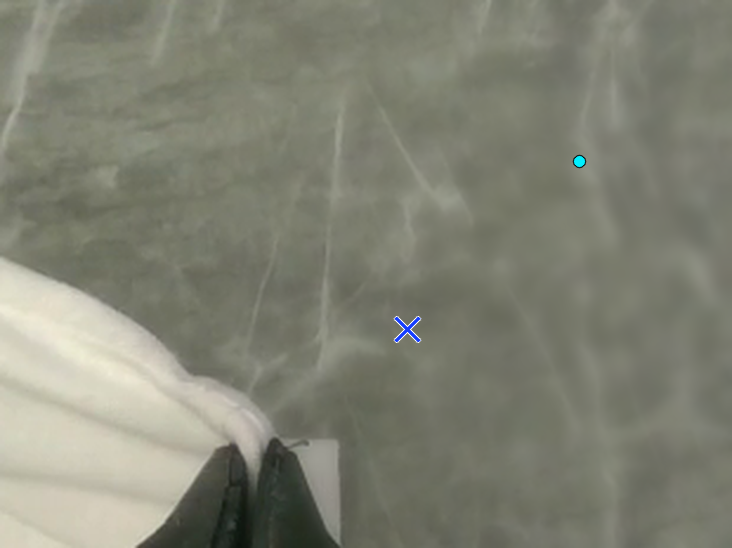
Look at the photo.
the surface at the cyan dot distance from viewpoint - 14 inches.
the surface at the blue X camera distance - 13 inches.
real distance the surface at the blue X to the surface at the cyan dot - 4 inches.
